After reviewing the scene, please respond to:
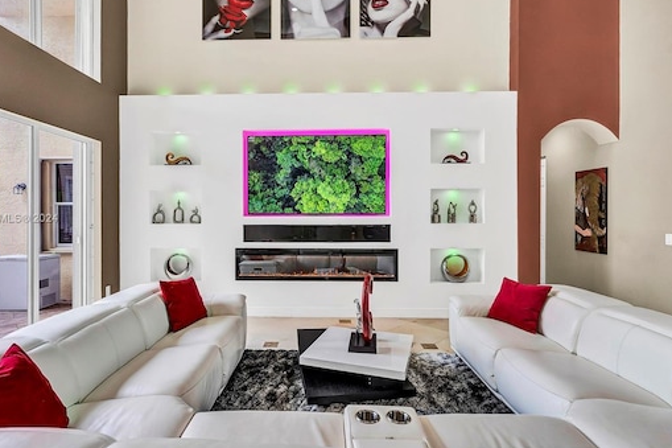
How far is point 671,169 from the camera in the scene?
14.6ft

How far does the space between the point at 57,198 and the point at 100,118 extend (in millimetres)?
1165

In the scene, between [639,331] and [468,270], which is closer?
[639,331]

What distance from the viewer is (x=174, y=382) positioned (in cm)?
198

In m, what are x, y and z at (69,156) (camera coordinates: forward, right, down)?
(4.05, -2.88, -0.73)

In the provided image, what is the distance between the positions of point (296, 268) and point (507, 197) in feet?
9.03

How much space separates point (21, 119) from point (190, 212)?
2145 millimetres

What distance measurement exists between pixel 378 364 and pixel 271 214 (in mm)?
2841

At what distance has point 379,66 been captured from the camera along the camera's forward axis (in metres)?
5.21

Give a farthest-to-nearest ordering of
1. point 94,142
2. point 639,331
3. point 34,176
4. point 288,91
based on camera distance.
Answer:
point 288,91 → point 94,142 → point 34,176 → point 639,331

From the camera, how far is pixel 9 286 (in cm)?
328

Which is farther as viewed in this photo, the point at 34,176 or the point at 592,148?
the point at 592,148

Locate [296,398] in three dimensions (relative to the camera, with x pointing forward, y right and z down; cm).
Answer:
(266, -28, 118)

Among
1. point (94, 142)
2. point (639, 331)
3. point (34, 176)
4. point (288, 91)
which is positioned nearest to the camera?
point (639, 331)

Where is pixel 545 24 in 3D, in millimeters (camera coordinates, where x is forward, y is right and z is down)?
(5020, 2582, -2472)

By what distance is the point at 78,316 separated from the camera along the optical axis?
2.25 meters

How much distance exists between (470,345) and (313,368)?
1208 mm

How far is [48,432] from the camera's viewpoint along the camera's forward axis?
3.21 feet

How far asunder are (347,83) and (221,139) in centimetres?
182

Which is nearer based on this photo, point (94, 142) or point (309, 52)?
point (94, 142)

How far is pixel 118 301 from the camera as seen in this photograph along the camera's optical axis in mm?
2646

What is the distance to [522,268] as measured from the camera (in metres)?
5.02

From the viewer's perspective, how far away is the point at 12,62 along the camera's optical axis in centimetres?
313
